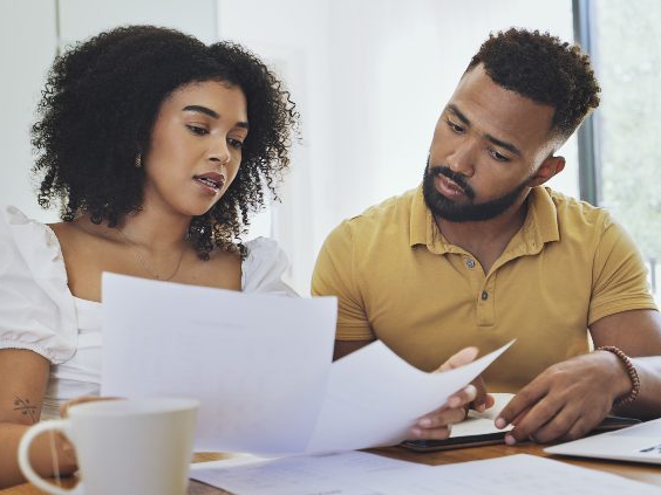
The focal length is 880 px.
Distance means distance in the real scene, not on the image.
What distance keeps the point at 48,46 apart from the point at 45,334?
182 centimetres

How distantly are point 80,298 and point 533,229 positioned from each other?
2.64 ft

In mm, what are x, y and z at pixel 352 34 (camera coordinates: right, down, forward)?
(112, -1099, 4541)

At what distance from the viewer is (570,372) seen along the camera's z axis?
3.40 ft

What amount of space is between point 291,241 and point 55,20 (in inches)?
74.9

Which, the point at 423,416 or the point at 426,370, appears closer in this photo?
the point at 423,416

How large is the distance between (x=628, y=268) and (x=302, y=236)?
2977mm

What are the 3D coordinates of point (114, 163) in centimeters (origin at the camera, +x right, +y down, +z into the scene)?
(-36, -14, 148)

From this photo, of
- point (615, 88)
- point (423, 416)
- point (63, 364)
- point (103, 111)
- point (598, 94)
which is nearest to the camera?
point (423, 416)

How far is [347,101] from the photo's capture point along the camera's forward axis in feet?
14.8

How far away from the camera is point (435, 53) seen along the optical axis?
181 inches

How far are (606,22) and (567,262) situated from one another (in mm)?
2975

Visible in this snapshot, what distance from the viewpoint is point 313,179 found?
4475 millimetres

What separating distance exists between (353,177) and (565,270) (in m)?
3.01

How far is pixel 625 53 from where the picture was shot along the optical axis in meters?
4.08

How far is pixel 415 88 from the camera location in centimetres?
460

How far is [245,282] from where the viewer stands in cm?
152

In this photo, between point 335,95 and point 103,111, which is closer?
point 103,111

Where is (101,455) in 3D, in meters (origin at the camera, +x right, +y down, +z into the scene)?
(-0.16, 0.14, 0.61)

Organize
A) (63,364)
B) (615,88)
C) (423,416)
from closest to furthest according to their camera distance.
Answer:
(423,416) < (63,364) < (615,88)

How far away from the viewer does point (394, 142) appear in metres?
4.58

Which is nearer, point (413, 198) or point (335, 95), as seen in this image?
point (413, 198)

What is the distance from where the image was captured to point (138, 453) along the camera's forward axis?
61cm
